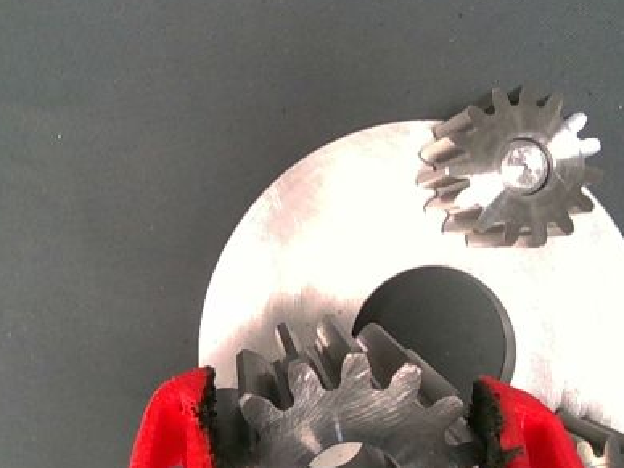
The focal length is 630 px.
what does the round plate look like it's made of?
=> shiny metal
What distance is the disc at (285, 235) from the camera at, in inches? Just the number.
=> 7.0
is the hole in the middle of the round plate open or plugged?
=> open
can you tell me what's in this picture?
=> a red-tipped gripper is around a metal gear above a flat, shiny round plate with a hole in the middle, with another gear sitting on the plate and part of one more at the right edge.
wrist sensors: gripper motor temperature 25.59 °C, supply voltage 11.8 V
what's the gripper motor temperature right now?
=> the gripper motor is at 25.59 °C.
